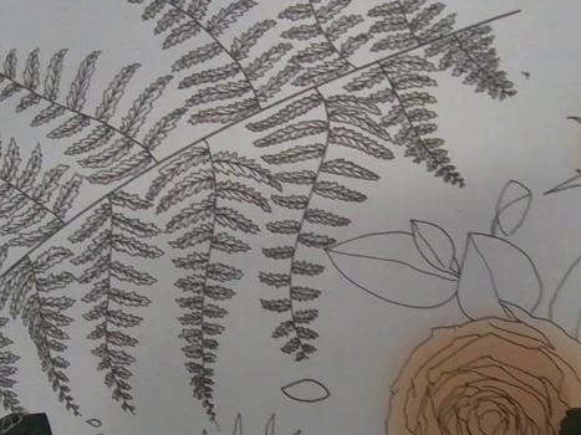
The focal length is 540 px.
The spot at [366, 375] is how far from the camera, in inches? Answer in JSON.
Answer:
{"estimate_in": 4.1}
What's the depth of the spot at [378, 175] in this frame, in inches? Answer in JSON.
Answer:
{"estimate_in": 4.2}
How far is the spot at [366, 375] from the spot at [142, 196], in inches? Answer in JSON.
Answer:
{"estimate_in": 2.3}
How far apart are the spot at [172, 188] and the spot at [500, 226] in real space, point to point, in inches? Answer in JSON.
Answer:
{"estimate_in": 2.6}
